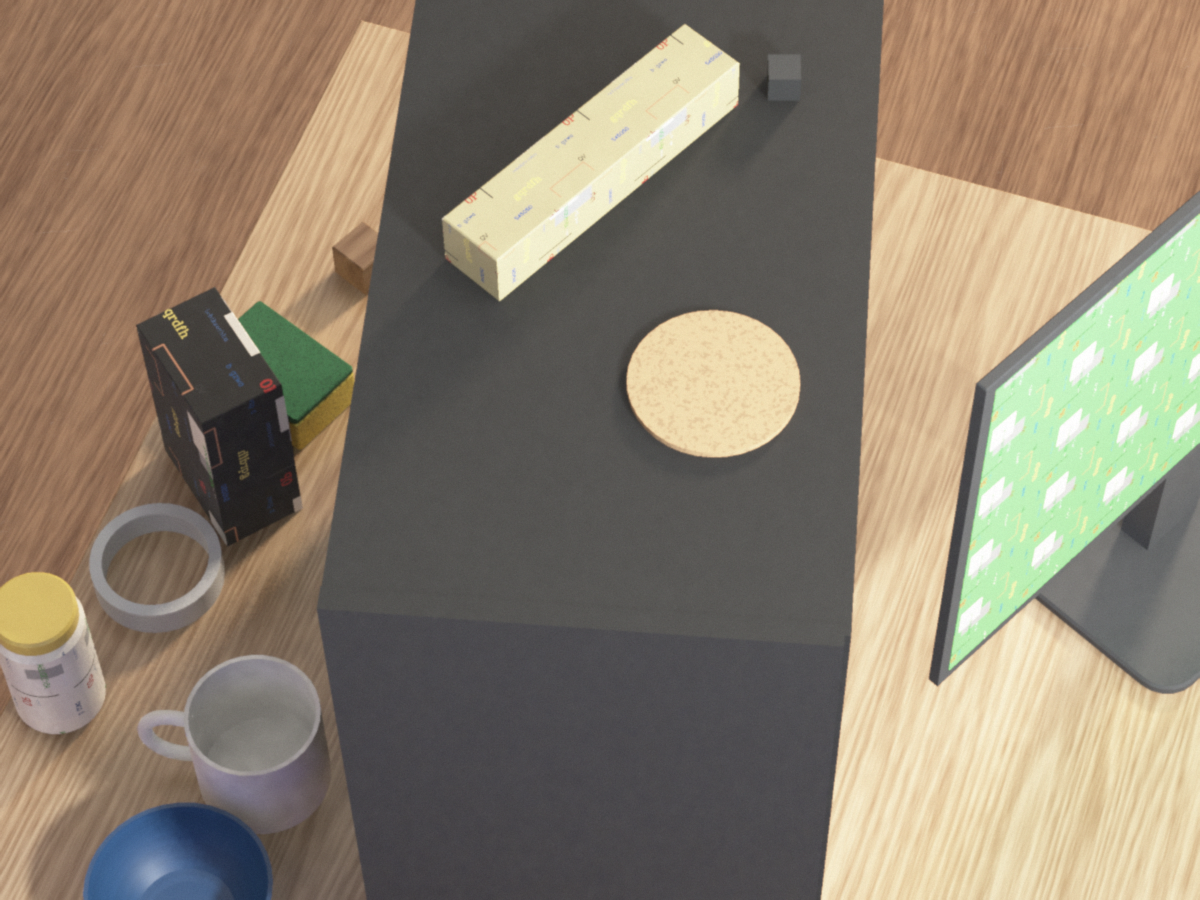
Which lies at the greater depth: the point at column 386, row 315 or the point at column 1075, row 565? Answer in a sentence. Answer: That's the point at column 1075, row 565.
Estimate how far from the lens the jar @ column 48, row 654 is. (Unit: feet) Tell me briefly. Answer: 6.7 feet from the camera.
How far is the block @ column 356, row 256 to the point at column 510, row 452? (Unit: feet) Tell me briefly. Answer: Somewhere around 2.3 feet.
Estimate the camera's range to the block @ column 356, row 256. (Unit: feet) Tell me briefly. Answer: Roughly 7.6 feet from the viewpoint.
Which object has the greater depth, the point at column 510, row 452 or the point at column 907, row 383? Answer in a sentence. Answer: That's the point at column 907, row 383.
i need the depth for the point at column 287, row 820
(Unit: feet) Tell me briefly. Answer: Depth: 6.9 feet.
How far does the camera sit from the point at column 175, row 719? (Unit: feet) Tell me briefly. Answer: Close to 6.8 feet.
